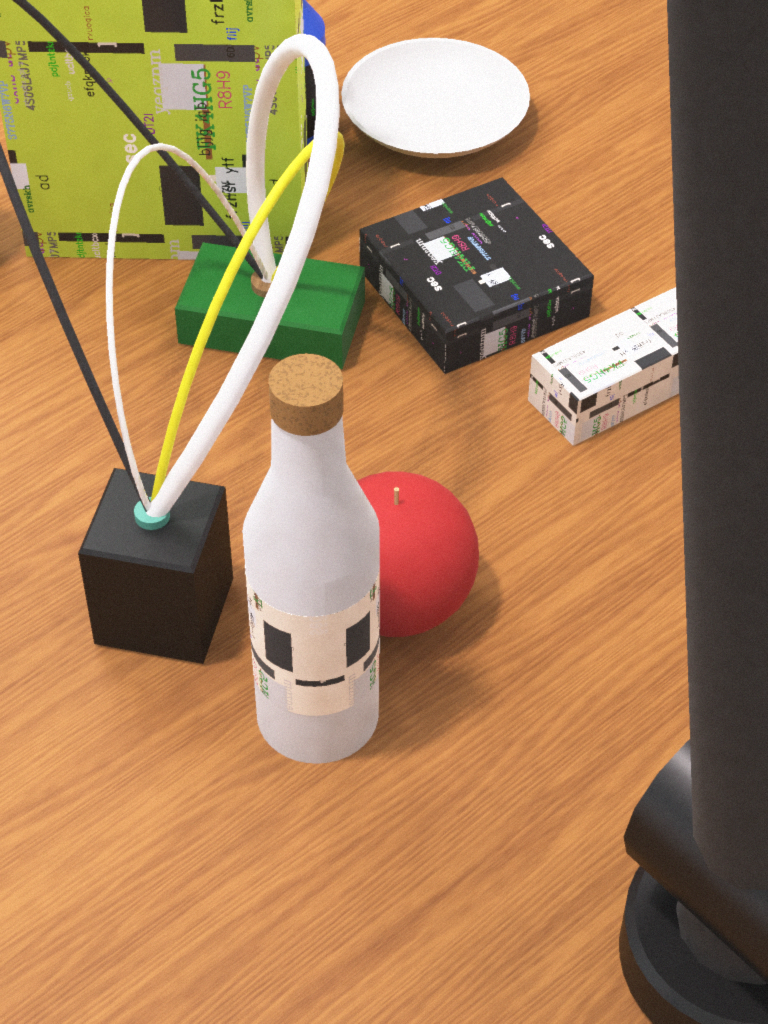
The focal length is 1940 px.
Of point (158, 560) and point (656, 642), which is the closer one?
point (158, 560)

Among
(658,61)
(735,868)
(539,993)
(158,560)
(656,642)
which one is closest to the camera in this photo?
(735,868)

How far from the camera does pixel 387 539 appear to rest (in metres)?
0.931

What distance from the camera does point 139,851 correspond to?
90.1cm

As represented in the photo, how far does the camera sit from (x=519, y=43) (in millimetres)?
1317

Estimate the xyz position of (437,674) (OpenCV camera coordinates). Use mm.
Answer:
(27, 81, 969)

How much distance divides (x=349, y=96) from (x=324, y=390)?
0.517 m

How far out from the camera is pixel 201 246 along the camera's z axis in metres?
1.134

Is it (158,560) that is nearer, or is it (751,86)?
(751,86)

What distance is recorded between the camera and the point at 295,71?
1065mm

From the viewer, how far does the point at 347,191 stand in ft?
3.982

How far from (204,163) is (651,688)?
40.2 cm

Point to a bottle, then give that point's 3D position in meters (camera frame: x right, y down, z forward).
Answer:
(312, 575), at (-0.031, 0.027, 0.828)

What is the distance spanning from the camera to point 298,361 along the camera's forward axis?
0.786 metres

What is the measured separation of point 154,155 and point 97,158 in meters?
0.033

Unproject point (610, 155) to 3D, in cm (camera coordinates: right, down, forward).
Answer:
(14.5, -22.8, 123.8)

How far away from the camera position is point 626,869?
35.28 inches

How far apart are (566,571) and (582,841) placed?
0.163 metres
